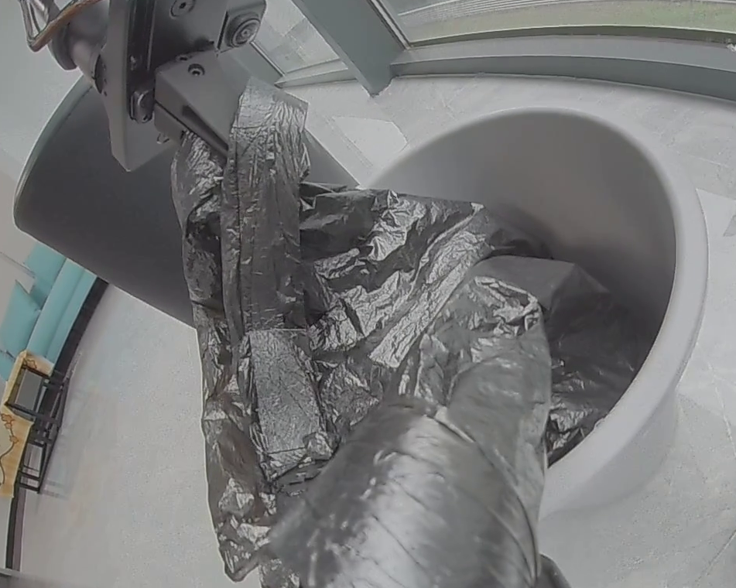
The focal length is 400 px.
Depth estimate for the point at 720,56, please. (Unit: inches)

around 13.1 in

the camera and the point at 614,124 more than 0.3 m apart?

no

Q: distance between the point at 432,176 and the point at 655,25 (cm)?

around 52.2 cm

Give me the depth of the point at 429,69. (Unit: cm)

around 91.1 cm

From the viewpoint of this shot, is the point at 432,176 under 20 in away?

yes

